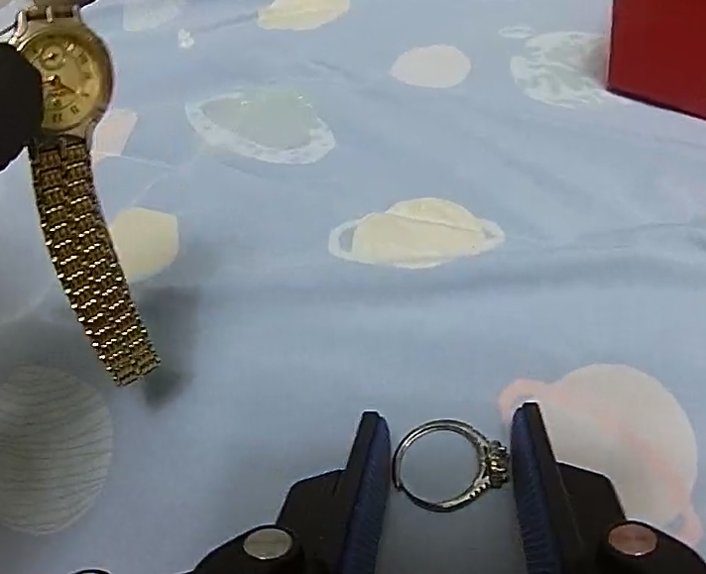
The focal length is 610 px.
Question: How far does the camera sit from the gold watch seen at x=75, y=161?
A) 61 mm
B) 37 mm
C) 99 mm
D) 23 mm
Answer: C) 99 mm

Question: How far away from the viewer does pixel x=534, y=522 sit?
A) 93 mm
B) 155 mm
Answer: A) 93 mm

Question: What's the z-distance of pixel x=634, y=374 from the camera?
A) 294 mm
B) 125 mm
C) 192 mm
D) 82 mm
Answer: B) 125 mm

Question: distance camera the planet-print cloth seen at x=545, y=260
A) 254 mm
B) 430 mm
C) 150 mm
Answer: C) 150 mm

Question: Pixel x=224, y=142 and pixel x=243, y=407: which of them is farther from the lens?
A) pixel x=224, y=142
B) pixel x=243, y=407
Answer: A) pixel x=224, y=142

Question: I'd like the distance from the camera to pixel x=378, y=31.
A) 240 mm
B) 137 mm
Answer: A) 240 mm

